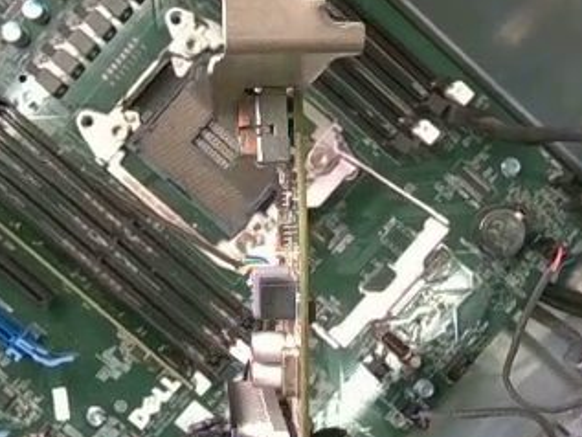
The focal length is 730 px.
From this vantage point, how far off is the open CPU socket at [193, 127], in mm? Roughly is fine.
298mm or so.

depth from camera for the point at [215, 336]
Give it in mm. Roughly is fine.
Somewhere near 300mm.

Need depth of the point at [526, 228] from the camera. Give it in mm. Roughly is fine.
Roughly 317mm.

